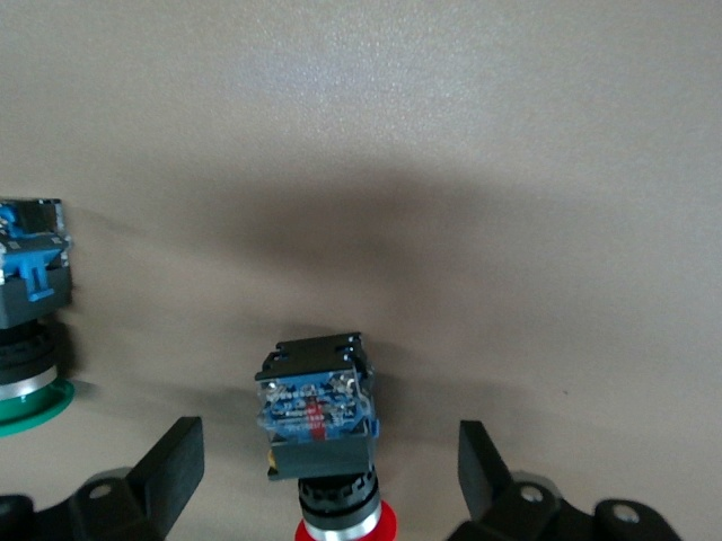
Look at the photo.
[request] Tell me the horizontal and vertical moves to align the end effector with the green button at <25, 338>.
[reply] Needs 4.1 inches left and 1.5 inches up to point at the green button at <25, 338>.
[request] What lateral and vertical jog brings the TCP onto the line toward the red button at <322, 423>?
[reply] That's 0.1 inches left and 0.6 inches up.
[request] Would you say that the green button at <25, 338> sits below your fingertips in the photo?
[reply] No.
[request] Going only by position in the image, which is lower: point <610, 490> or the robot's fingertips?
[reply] In the image, point <610, 490> appears lower than the robot's fingertips.
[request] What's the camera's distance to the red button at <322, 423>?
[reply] 5.4 inches, roughly.
